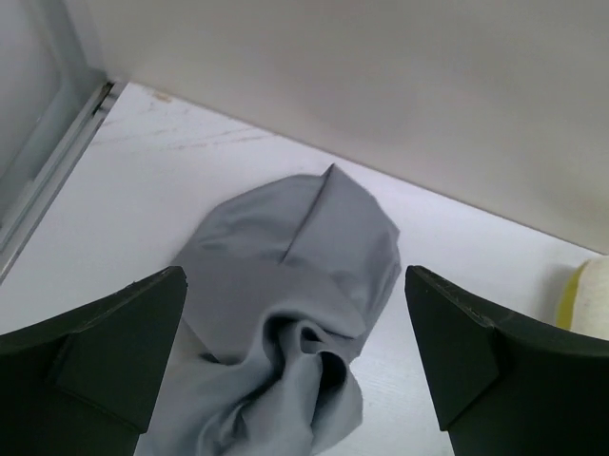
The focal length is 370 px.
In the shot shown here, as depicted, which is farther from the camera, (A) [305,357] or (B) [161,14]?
(B) [161,14]

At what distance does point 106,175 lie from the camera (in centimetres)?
51.8

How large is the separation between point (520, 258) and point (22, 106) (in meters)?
0.807

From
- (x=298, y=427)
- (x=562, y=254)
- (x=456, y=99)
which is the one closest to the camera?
(x=298, y=427)

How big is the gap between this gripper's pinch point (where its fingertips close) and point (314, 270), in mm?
369

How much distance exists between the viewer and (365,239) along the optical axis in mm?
561

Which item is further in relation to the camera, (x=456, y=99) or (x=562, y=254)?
(x=562, y=254)

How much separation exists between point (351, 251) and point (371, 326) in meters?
0.110

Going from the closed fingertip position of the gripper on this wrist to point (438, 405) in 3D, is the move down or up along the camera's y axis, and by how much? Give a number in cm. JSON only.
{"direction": "down", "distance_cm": 3.8}

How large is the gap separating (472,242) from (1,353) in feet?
2.112

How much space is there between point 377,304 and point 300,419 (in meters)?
0.234

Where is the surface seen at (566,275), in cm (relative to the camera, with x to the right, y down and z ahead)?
(45.1, 7.7, 63.6)

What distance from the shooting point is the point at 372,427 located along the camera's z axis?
1.550 feet

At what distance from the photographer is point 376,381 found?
0.496 m

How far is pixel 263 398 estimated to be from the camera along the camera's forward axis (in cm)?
33.6

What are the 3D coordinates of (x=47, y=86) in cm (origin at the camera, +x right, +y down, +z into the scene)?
(-39.3, -22.0, 55.7)

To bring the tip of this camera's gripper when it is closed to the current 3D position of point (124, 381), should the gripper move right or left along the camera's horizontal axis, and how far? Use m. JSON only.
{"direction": "left", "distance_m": 0.045}

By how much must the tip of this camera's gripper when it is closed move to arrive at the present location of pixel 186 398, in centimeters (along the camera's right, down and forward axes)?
(-10.8, 14.3, 20.3)

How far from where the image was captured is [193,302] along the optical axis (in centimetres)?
45.2

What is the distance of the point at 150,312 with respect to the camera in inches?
4.74

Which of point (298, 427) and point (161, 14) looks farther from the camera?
point (161, 14)

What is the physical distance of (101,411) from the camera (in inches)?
3.60

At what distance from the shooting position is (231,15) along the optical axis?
1.443ft

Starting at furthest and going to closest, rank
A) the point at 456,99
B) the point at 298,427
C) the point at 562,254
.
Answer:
1. the point at 562,254
2. the point at 456,99
3. the point at 298,427

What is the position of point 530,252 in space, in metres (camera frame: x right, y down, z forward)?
(0.388, 0.035, 0.638)

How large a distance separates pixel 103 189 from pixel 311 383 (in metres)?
0.386

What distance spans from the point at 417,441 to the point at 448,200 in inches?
14.89
